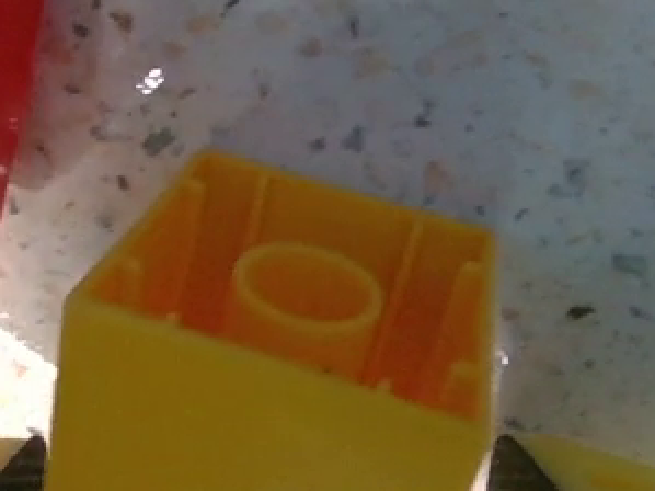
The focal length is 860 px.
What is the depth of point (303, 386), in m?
0.060
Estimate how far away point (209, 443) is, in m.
0.064
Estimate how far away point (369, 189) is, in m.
0.087
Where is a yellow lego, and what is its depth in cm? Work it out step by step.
Location: (270, 439)
Opposite edges: (57, 401), (486, 448)
Apparent span = √((486 − 57)² + (448 − 401)²) = 432 px
Actual span ≈ 3.2 cm
Distance = focal length × actual span ÷ apparent span = 860 × 3.2 ÷ 432 = 6.4 cm
